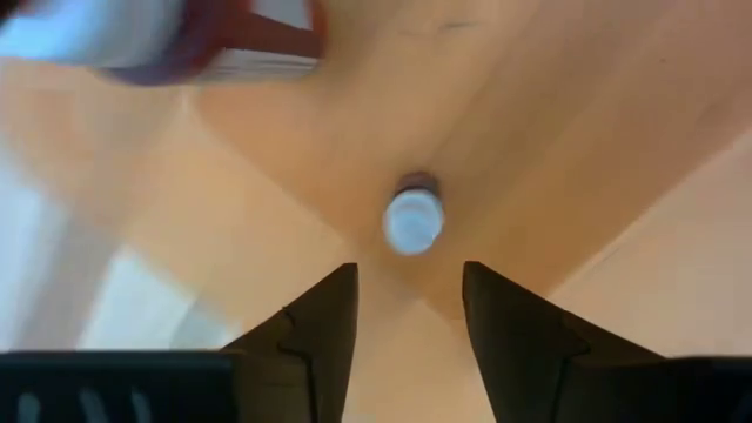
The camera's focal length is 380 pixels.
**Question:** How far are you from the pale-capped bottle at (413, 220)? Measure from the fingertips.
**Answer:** That's about 2 cm.

